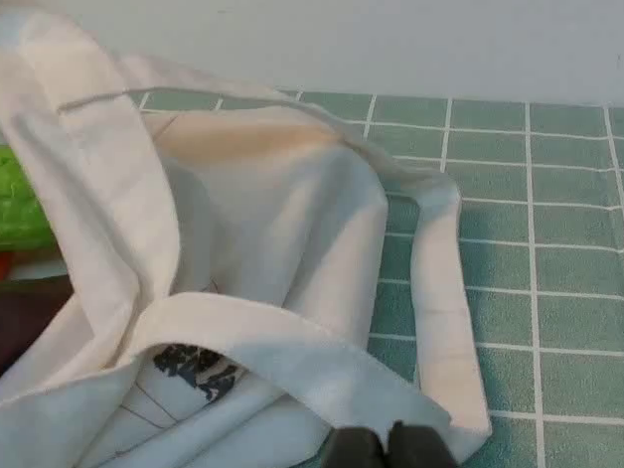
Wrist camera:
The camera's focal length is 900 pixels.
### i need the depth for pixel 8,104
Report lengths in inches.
approx. 11.9 inches

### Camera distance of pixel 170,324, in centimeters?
approx. 27.2 centimeters

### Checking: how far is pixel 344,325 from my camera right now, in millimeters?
approx. 334 millimeters

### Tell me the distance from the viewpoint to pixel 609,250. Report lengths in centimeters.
approx. 40.5 centimeters

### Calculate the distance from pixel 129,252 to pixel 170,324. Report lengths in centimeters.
approx. 4.0 centimeters

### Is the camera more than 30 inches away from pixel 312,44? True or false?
false

